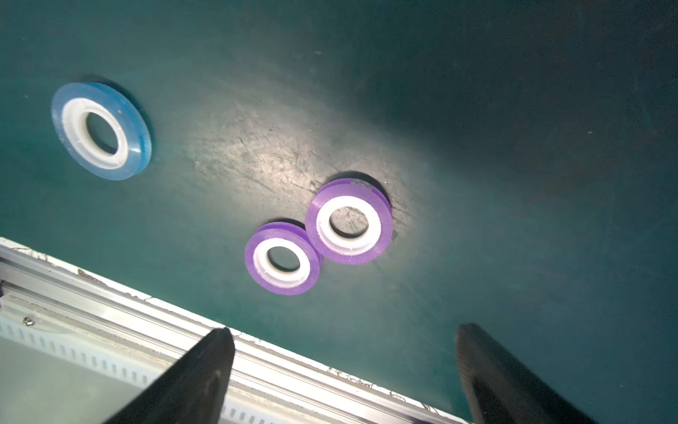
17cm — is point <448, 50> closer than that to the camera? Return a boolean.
true

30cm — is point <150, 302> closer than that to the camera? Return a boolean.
true

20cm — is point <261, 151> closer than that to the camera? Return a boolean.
true

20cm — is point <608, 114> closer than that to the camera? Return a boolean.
true

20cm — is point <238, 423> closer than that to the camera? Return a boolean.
false

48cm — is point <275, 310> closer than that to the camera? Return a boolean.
true

